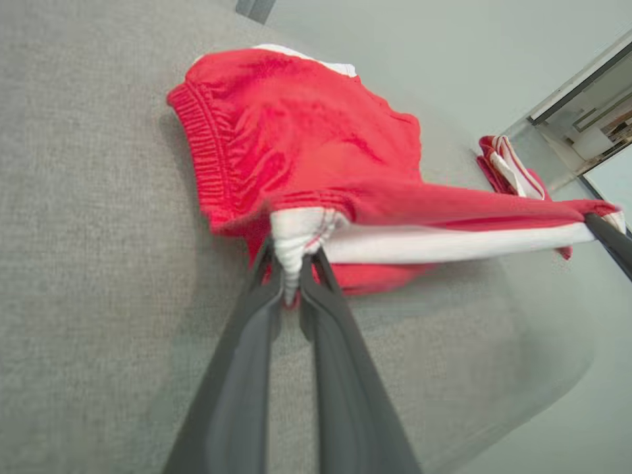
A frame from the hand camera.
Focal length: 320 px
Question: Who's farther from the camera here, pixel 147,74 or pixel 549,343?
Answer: Pixel 549,343.

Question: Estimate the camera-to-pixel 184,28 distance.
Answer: About 23.4 centimetres.

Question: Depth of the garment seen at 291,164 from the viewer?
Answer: About 18.8 centimetres.

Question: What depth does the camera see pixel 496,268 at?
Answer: About 32.9 centimetres.

